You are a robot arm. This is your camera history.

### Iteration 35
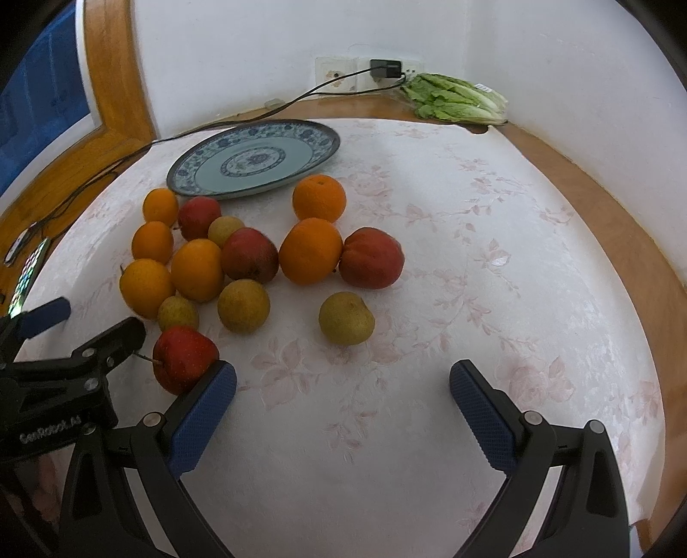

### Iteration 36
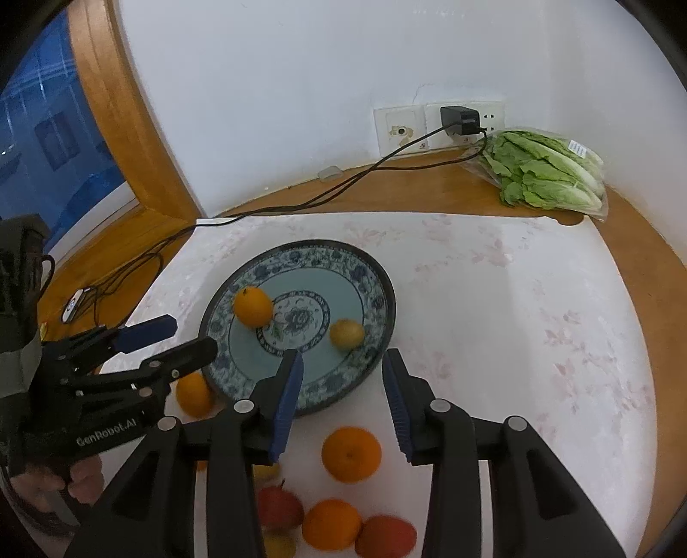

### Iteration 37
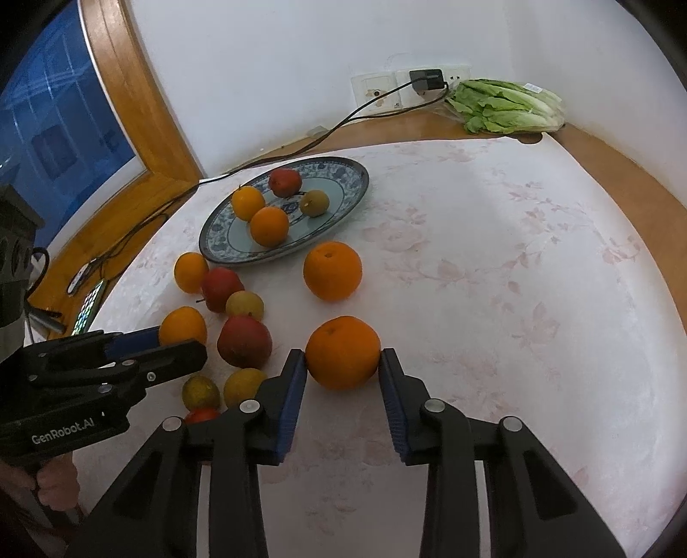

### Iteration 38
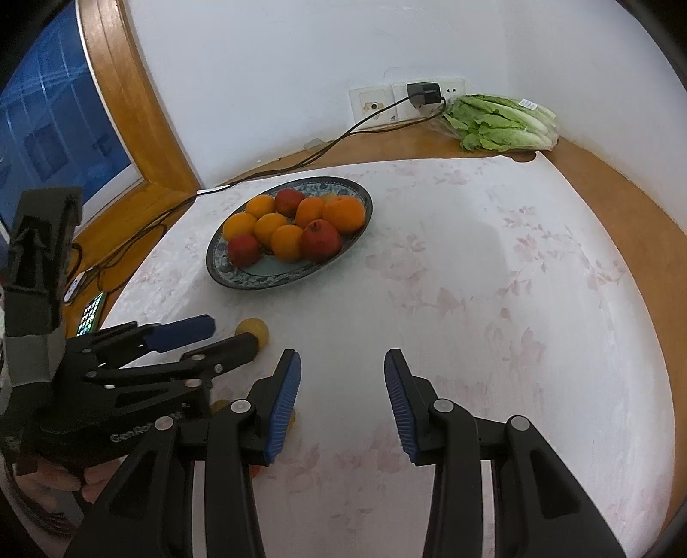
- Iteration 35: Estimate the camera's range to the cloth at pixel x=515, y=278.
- roughly 14.8 cm
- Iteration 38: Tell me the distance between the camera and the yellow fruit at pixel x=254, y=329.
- roughly 17.1 cm
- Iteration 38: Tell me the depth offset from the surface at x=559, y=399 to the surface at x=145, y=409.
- roughly -3.8 cm
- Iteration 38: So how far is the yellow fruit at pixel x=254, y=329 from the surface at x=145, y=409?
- roughly 10.3 cm
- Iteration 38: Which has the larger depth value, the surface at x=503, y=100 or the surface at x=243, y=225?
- the surface at x=503, y=100
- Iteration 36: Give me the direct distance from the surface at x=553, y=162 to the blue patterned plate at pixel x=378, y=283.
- roughly 29.2 cm
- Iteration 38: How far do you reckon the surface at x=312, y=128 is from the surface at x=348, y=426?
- roughly 48.8 cm
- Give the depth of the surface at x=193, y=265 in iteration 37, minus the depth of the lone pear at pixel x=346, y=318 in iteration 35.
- 7.9 cm
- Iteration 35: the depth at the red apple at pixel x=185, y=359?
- roughly 8.9 cm
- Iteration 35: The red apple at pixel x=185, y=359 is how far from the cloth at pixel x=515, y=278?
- roughly 18.8 cm
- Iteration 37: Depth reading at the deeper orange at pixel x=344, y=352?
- roughly 10.8 cm
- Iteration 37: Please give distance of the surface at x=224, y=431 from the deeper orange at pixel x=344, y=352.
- roughly 5.8 cm
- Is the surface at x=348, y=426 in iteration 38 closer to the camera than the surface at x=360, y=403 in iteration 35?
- no
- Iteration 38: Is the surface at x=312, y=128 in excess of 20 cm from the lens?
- yes
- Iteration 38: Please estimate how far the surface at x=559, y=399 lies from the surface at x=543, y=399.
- roughly 1.2 cm
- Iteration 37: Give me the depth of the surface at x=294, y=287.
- roughly 18.0 cm
